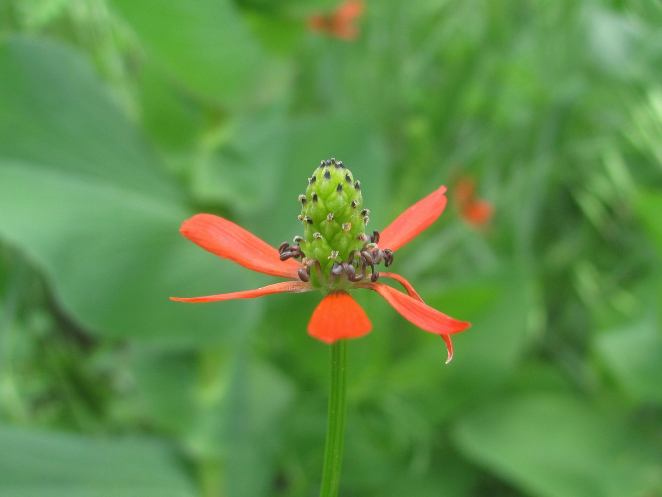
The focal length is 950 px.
- How far into the scene is the ring of stamens at pixel (341, 267), counting from the camera?
a) 7.8 centimeters
b) 1.5 centimeters
c) 2.5 centimeters
d) 4.5 centimeters
- a) 7.8 centimeters
- How much distance lies between the green flower center at pixel (334, 231) and the orange flower at pixel (337, 297), point to point?
a) 2.5 centimeters
b) 1.1 centimeters
- b) 1.1 centimeters
- What's the depth to the orange flower at pixel (337, 297)?
a) 13.9 centimeters
b) 7.2 centimeters
- b) 7.2 centimeters
